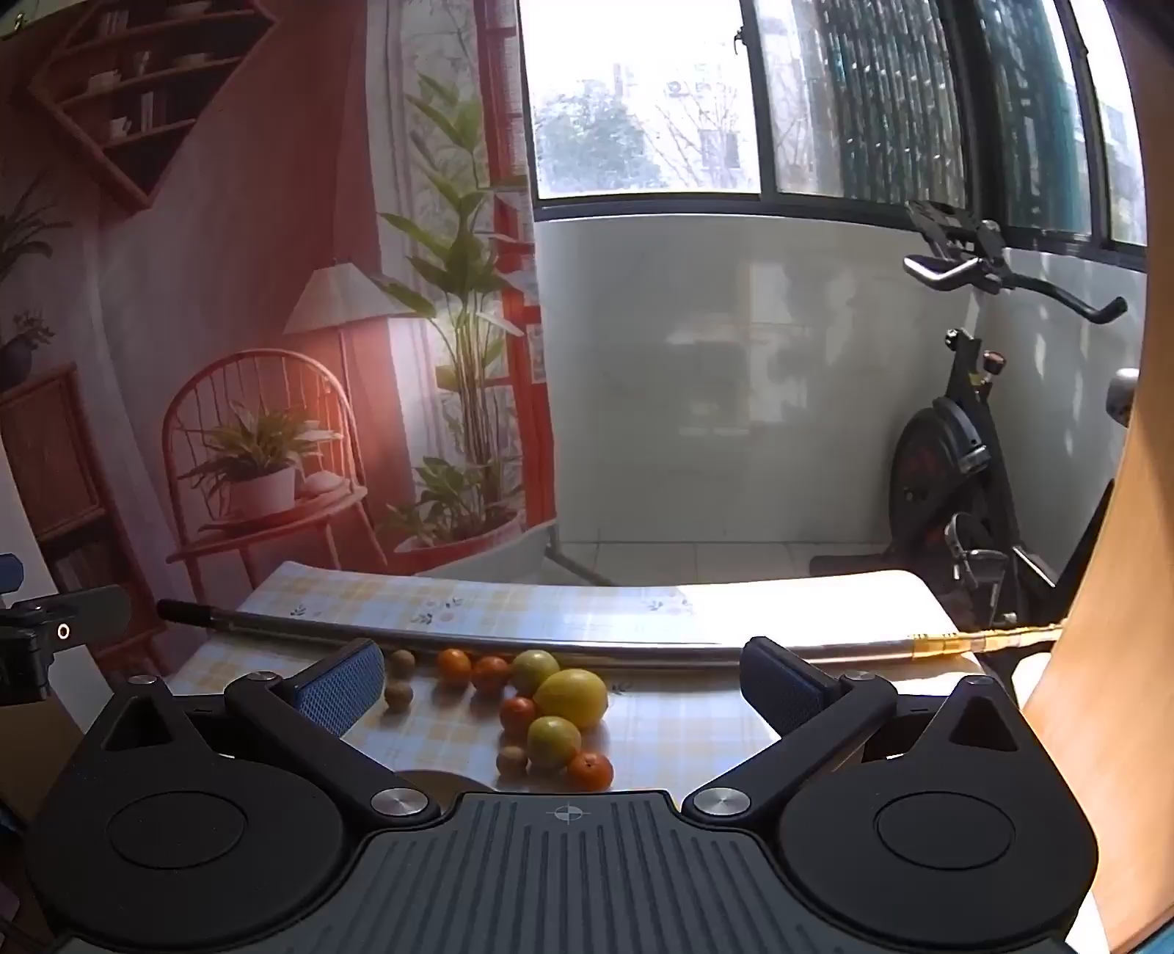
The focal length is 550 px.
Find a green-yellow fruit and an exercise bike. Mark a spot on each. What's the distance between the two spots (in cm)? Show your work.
Green-yellow fruit: at (572, 693), depth ≈ 46.1 cm
Exercise bike: at (960, 435), depth ≈ 98.4 cm
Difference across the image ≈ 93.9 cm
Depth difference = 98.4 − 46.1 = 52.3 cm
Distance = √(difference across the image² + depth difference²) = √(93.9² + 52.3²) = 107.5 cm
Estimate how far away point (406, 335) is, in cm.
108.9
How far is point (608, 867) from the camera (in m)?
0.05
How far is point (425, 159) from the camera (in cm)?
96.5
